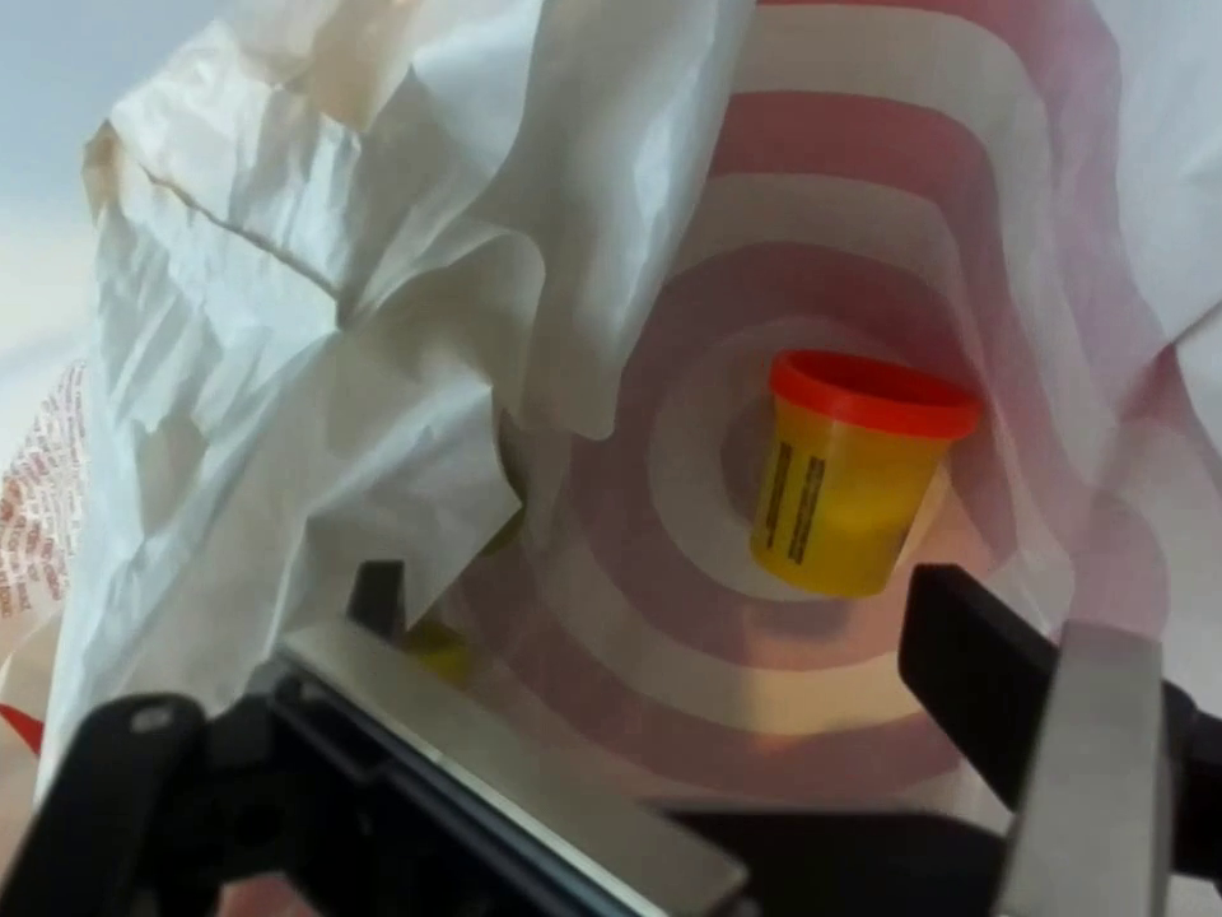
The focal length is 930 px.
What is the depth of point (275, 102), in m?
0.136
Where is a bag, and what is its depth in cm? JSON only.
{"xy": [237, 535], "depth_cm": 15.3}
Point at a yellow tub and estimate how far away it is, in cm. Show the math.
Position in the image: (829, 502)
Edges: (845, 597), (879, 360)
Apparent span = sqrt((879 - 845)^2 + (597 - 360)^2) = 239 px
Real span: about 6.3 cm
Distance from the camera = focal length * real span / apparent span = 930 * 6.3 / 239 = 24.5 cm
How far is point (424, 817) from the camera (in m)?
0.090
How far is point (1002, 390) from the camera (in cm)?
25.5
